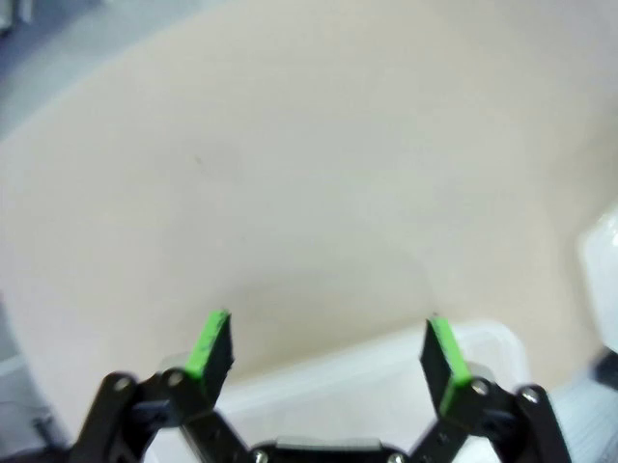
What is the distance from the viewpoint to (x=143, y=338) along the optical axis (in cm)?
27.4

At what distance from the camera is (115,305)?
27.2cm

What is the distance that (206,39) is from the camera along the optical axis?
0.282 metres

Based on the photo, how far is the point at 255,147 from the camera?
0.285m

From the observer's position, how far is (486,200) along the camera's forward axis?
0.969 feet

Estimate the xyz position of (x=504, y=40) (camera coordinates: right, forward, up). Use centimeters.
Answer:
(22.8, 30.1, 22.2)

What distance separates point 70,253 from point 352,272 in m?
0.253

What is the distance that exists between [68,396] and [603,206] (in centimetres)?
60.8

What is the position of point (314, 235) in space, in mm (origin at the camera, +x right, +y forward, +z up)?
(11, 287, 3)

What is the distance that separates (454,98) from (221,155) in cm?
22.3

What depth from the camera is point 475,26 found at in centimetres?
29.6

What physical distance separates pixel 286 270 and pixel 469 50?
0.290 m

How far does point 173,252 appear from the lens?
0.282 metres

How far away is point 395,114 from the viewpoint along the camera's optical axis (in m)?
0.290

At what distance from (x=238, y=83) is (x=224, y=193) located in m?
0.099

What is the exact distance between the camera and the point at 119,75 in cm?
28.3

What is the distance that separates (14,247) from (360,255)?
0.332 m

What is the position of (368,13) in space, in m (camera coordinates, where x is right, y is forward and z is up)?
(0.065, 0.285, 0.217)
